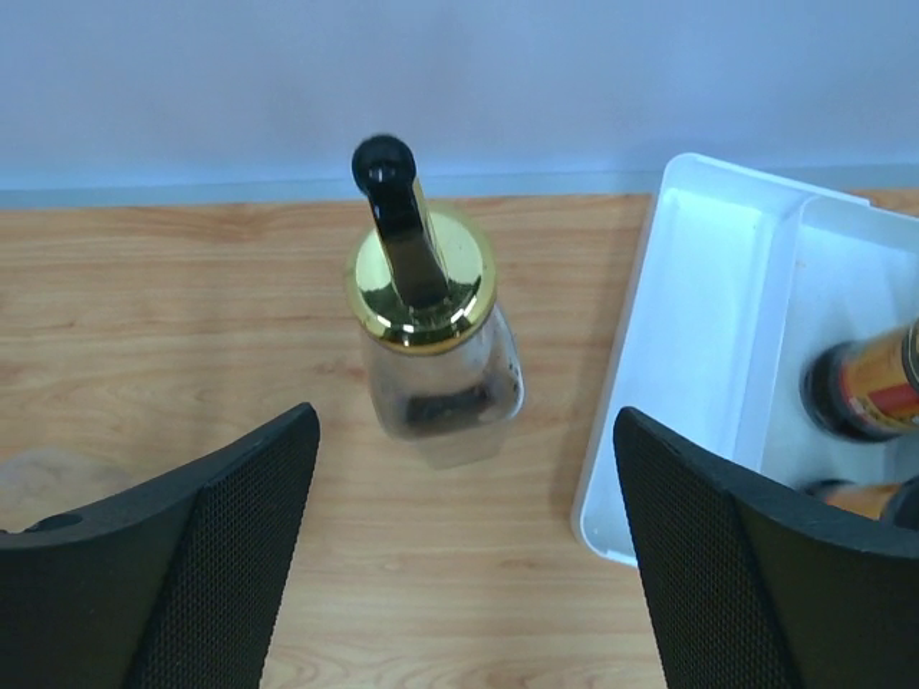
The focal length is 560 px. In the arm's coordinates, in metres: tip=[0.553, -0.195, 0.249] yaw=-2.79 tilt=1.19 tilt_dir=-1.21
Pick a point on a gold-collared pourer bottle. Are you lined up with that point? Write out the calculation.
Gold-collared pourer bottle: at (441, 362)
Spot straight below the gripper: (472, 492)
Error right in the image ≈ -0.005 m
Error up in the image ≈ 0.012 m
Image right, in the arm's axes = (cos(yaw), sin(yaw)) = (cos(-2.79), sin(-2.79)) = (-0.939, -0.344)
Image up, in the arm's axes = (-sin(yaw), cos(yaw)) = (0.344, -0.939)
Move = error right * image right + error up * image up = -0.005 * (-0.939, -0.344) + 0.012 * (0.344, -0.939) = (0.009, -0.010) m
New position = tip + move = (0.553, -0.195) + (0.009, -0.010) = (0.562, -0.205) m
Distance to move = sqrt(0.009^2 + (-0.010)^2) = 0.013 m
Lined up (within 0.02 m)? 0.013 < 0.02, so yes
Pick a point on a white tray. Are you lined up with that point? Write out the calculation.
White tray: at (761, 272)
Spot straight below the gripper: (472, 492)
Error right in the image ≈ 0.206 m
Error up in the image ≈ 0.152 m
Image right, in the arm's axes = (cos(yaw), sin(yaw)) = (cos(-2.79), sin(-2.79)) = (-0.939, -0.344)
Image up, in the arm's axes = (-sin(yaw), cos(yaw)) = (0.344, -0.939)
Move = error right * image right + error up * image up = 0.206 * (-0.939, -0.344) + 0.152 * (0.344, -0.939) = (-0.141, -0.214) m
New position = tip + move = (0.553, -0.195) + (-0.141, -0.214) = (0.412, -0.409) m
Distance to move = sqrt((-0.141)^2 + (-0.214)^2) = 0.256 m
Lined up (within 0.02 m)? 0.256 >= 0.02, so no
